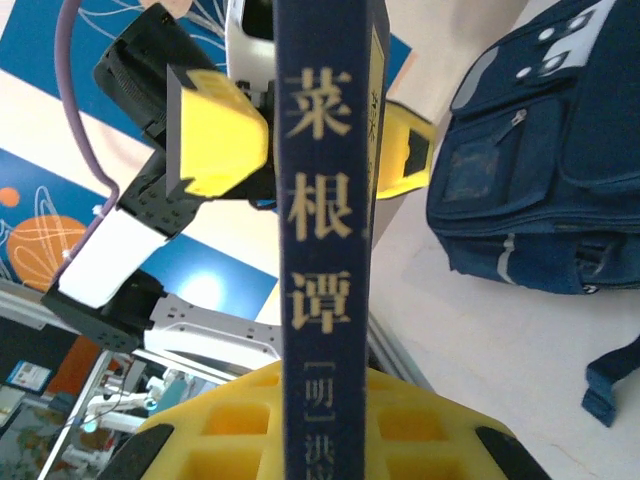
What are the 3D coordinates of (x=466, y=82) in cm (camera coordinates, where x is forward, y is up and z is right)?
(53.0, 21.4, 20.1)

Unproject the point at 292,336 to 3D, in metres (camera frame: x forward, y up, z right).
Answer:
(0.047, -0.012, -0.003)

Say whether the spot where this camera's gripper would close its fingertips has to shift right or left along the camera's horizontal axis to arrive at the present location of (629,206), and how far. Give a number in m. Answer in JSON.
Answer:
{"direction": "right", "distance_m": 0.226}

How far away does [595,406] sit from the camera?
31.8cm

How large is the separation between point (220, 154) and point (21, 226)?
0.76m

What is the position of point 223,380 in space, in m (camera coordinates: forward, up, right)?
(0.787, -0.282, -0.190)

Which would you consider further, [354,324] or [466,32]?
[466,32]

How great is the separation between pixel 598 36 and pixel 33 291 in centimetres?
95.7

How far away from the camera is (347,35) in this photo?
0.04 meters

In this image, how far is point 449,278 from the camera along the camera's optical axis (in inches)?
22.00

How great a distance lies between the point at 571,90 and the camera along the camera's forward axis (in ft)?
1.20

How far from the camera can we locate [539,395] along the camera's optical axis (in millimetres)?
368

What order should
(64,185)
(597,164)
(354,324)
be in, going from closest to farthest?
(354,324)
(597,164)
(64,185)

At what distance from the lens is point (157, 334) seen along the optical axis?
0.47 m

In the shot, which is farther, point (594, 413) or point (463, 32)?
point (463, 32)

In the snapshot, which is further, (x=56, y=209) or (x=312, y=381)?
(x=56, y=209)

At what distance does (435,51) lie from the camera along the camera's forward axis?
77.7 cm

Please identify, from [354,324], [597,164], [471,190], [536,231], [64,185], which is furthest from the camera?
[64,185]

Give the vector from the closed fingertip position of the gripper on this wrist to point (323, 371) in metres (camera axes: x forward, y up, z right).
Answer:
(-0.046, 0.018, -0.001)

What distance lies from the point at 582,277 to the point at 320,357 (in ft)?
1.17

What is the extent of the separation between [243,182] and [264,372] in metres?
0.15

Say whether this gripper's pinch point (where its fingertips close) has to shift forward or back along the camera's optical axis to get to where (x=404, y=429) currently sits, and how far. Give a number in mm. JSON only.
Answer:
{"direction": "back", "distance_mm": 28}

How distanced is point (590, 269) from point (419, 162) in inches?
8.88

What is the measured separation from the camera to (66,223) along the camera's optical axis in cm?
72.8

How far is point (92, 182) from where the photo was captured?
0.72m

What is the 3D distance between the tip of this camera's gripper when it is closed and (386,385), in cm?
2.2

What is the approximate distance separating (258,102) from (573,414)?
0.36 meters
